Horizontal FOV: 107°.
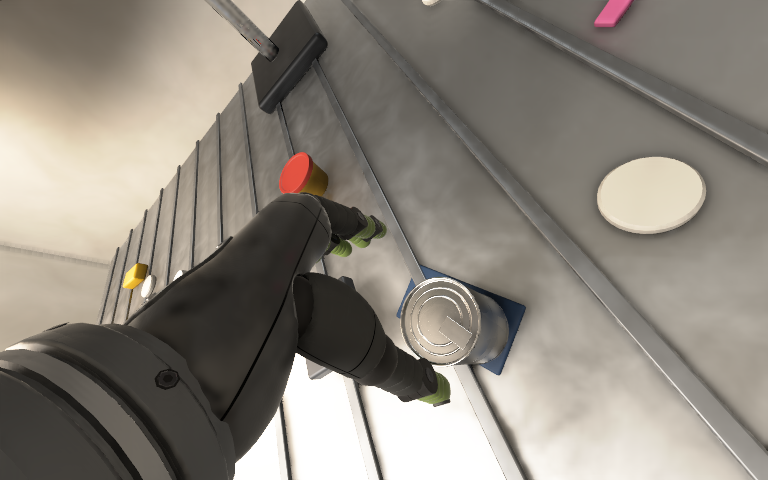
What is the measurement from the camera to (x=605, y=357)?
23.0cm

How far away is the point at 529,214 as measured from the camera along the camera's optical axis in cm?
29.0

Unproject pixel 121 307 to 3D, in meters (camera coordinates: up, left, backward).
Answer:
(-0.244, 0.950, -1.041)

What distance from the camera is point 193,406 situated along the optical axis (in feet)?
0.184

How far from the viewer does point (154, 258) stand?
3.244 feet

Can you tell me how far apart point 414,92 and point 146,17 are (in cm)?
152.7

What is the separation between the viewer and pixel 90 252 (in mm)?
2050

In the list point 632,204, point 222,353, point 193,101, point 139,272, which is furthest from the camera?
point 193,101

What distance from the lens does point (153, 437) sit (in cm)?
5.1

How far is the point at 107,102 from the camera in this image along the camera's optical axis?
143.2 cm

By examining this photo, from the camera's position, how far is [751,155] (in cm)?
21.2

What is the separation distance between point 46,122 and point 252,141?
57.68 inches

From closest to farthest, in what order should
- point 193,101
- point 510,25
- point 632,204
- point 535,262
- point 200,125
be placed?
point 632,204
point 535,262
point 510,25
point 193,101
point 200,125

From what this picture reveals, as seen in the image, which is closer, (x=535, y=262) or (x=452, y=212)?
(x=535, y=262)

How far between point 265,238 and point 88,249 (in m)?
2.807

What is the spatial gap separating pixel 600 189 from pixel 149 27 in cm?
183.9

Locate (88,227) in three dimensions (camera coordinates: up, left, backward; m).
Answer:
(0.083, 1.952, -1.901)

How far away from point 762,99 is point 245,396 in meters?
0.387

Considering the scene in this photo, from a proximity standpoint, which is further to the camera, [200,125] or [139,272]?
[200,125]

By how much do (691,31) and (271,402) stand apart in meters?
0.431

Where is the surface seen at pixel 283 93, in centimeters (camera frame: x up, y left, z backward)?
(37.4, 25.6, -73.4)

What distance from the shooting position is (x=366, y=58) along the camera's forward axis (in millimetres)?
577

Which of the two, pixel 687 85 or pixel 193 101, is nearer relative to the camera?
pixel 687 85
